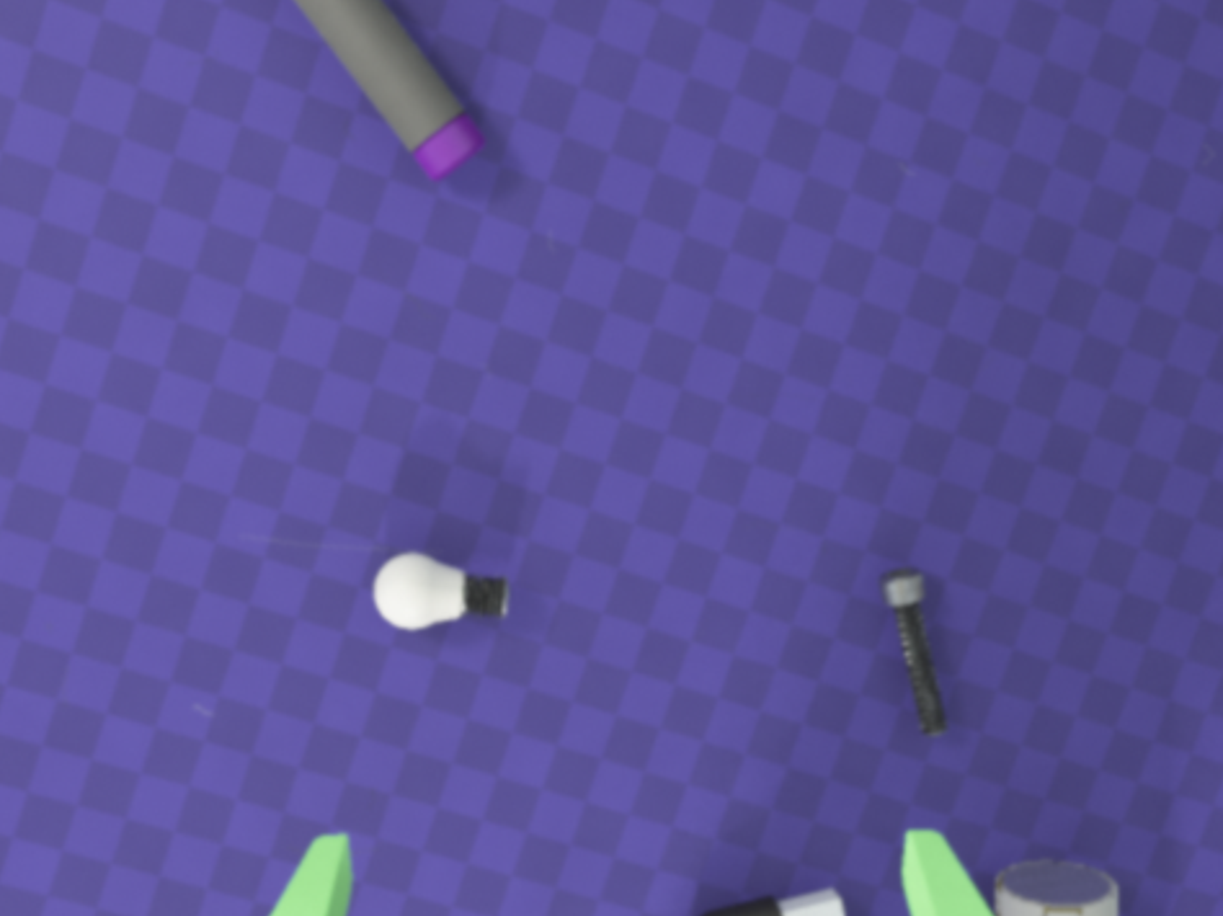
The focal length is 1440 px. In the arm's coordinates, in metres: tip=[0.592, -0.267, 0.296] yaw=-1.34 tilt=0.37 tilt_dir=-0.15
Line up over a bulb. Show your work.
Bulb: at (434, 592)
Spot straight below the gripper: (465, 479)
Offset right in the image ≈ -0.009 m
Offset up in the image ≈ -0.028 m
Image right, in the arm's axes = (cos(yaw), sin(yaw)) = (cos(-1.34), sin(-1.34)) = (0.229, -0.973)
Image up, in the arm's axes = (-sin(yaw), cos(yaw)) = (0.973, 0.229)
Move = offset right × image right + offset up × image up = -0.009 × (0.229, -0.973) + (-0.028) × (0.973, 0.229) = (-0.029, 0.002) m
Target = tip + move = (0.592, -0.267) + (-0.029, 0.002) = (0.563, -0.265) m
Distance to move = √((-0.029)² + 0.002²) = 0.029 m
Lined up before moving (within 0.02 m)? 0.029 ≥ 0.02, so no
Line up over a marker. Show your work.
Marker: at (365, 34)
Spot straight below the gripper: (465, 479)
Offset right in the image ≈ -0.023 m
Offset up in the image ≈ 0.111 m
Image right, in the arm's axes = (cos(yaw), sin(yaw)) = (cos(-1.34), sin(-1.34)) = (0.229, -0.973)
Image up, in the arm's axes = (-sin(yaw), cos(yaw)) = (0.973, 0.229)
Move = offset right × image right + offset up × image up = -0.023 × (0.229, -0.973) + 0.111 × (0.973, 0.229) = (0.103, 0.048) m
Target = tip + move = (0.592, -0.267) + (0.103, 0.048) = (0.695, -0.219) m
Distance to move = √(0.103² + 0.048²) = 0.114 m
Lined up before moving (within 0.02 m)? 0.114 ≥ 0.02, so no
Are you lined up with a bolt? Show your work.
Bolt: at (914, 643)
Spot straight below the gripper: (465, 479)
Offset right in the image ≈ 0.124 m
Offset up in the image ≈ -0.049 m
Image right, in the arm's axes = (cos(yaw), sin(yaw)) = (cos(-1.34), sin(-1.34)) = (0.229, -0.973)
Image up, in the arm's axes = (-sin(yaw), cos(yaw)) = (0.973, 0.229)
Move = offset right × image right + offset up × image up = 0.124 × (0.229, -0.973) + (-0.049) × (0.973, 0.229) = (-0.019, -0.132) m
Target = tip + move = (0.592, -0.267) + (-0.019, -0.132) = (0.573, -0.399) m
Distance to move = √((-0.019)² + (-0.132)²) = 0.133 m
Lined up (within 0.02 m)? 0.133 ≥ 0.02, so no
